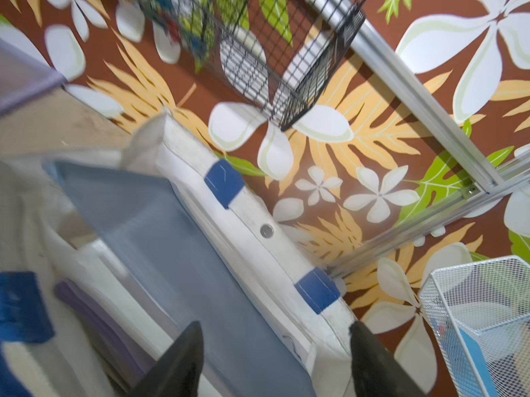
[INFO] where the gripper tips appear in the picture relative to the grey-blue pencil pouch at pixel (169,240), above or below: Below.
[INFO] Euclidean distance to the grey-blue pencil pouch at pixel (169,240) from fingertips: 14.3 cm.
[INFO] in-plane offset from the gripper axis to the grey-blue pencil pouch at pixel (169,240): Left: 9.5 cm / down: 2.9 cm.
